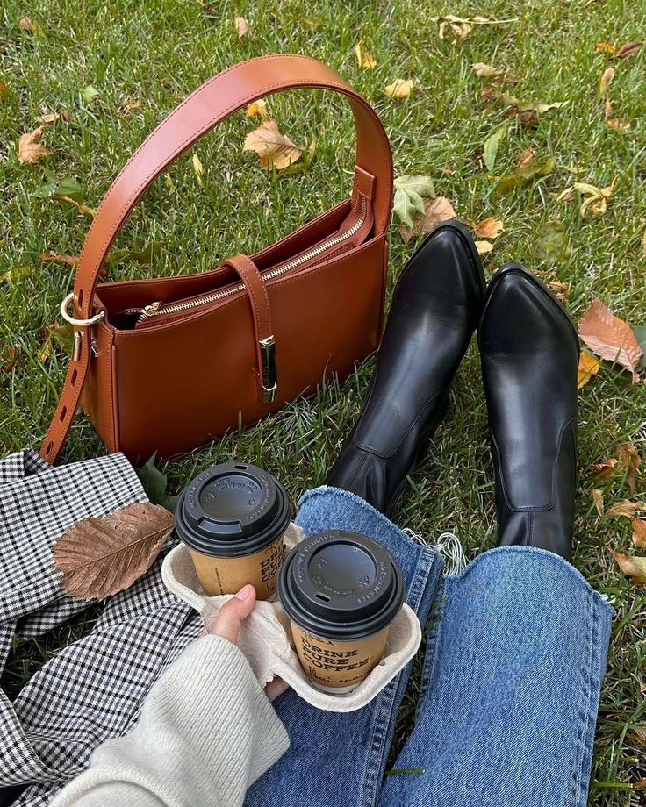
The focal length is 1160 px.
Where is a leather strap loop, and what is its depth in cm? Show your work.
Position in the image: (170, 149)
Opposite edges: (40, 451), (325, 65)
Size in the image = √((325 − 40)² + (451 − 65)²) = 480 px
True size ≈ 36.8 cm
Depth = focal length × true size / size in the image = 1160 × 36.8 / 480 = 88.9 cm
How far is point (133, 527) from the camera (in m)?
0.924
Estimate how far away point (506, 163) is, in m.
1.314
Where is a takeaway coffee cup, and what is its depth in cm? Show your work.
Position in the image: (340, 605)
Opposite edges: (338, 693), (341, 532)
Size in the image = √((341 − 338)² + (693 − 532)²) = 161 px
True size ≈ 10.3 cm
Depth = focal length × true size / size in the image = 1160 × 10.3 / 161 = 74.2 cm
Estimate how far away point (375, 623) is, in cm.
72.0
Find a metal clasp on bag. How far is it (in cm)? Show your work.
Position in the image: (269, 369)
Opposite edges: (268, 336), (269, 403)
Size in the image = √((269 − 268)² + (403 − 336)²) = 67 px
True size ≈ 5.8 cm
Depth = focal length × true size / size in the image = 1160 × 5.8 / 67 = 100.4 cm
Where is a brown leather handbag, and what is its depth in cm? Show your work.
Position in the image: (234, 304)
Opposite edges: (52, 459), (371, 108)
Size in the image = √((371 − 52)² + (459 − 108)²) = 474 px
True size ≈ 39.8 cm
Depth = focal length × true size / size in the image = 1160 × 39.8 / 474 = 97.4 cm
